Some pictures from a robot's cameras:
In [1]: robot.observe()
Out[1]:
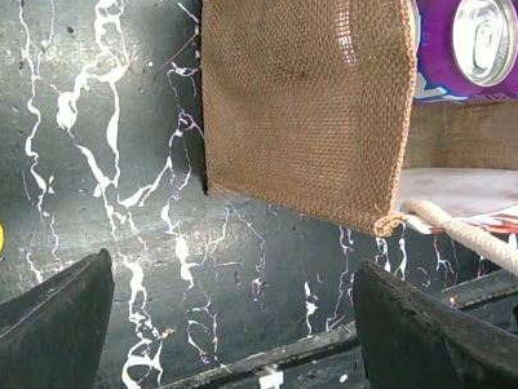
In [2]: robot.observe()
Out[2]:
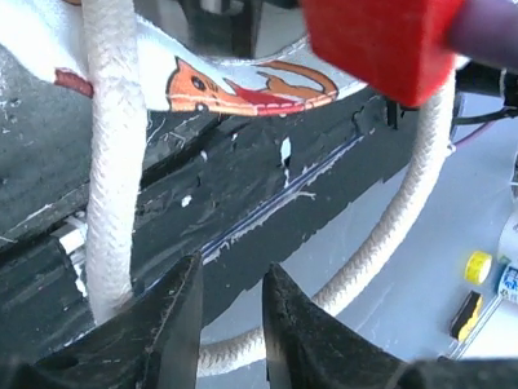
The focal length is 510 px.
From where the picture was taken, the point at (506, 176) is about 73 cm away.
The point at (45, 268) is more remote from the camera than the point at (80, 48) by 13 cm.
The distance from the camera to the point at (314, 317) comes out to 10 cm.
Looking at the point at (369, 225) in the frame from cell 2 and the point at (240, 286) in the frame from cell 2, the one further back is the point at (369, 225) in the frame from cell 2.
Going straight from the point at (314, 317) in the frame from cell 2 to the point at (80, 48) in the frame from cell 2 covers 8 cm.
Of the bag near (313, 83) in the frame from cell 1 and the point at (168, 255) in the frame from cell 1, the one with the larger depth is the point at (168, 255) in the frame from cell 1.
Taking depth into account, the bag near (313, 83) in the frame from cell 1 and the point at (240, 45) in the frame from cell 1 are 7 cm apart.
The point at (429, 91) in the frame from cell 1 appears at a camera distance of 30 cm.
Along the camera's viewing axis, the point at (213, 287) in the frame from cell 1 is 34 cm out.
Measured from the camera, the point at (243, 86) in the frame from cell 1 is 29 cm away.
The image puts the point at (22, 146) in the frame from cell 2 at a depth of 22 cm.
